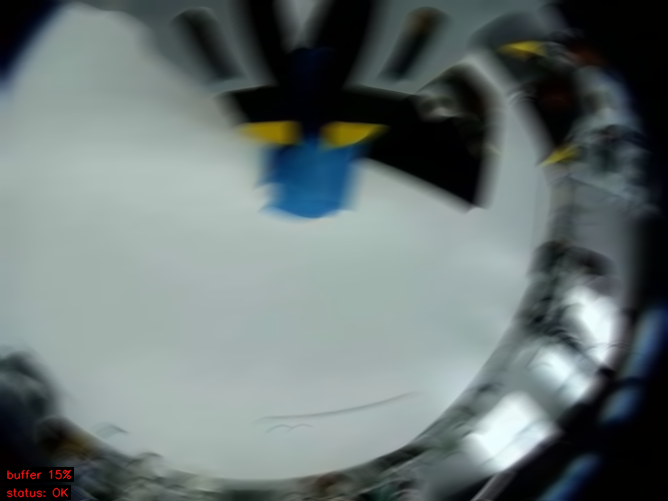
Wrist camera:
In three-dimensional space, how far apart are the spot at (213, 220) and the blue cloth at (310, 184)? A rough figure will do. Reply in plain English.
~0.08 m

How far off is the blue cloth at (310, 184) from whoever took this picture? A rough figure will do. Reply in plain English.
The camera is 0.11 m from the blue cloth at (310, 184).

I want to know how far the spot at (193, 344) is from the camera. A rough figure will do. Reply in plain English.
The camera is 0.17 m from the spot at (193, 344).

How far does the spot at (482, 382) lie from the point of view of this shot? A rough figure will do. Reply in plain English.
2.77 m or so.

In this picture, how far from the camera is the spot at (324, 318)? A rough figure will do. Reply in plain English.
0.20 m, roughly.

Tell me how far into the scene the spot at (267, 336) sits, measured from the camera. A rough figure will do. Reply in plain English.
That's 0.19 m.

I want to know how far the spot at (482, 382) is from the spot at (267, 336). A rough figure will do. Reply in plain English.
approx 4.85 m

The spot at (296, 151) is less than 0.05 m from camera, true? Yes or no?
no

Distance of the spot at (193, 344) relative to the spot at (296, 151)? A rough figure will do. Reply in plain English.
Looks like 0.19 m.

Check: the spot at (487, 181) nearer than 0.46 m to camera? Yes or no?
yes

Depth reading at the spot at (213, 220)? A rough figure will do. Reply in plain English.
The depth is 0.14 m.

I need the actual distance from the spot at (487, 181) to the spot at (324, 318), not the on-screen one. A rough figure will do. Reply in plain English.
approx 0.25 m

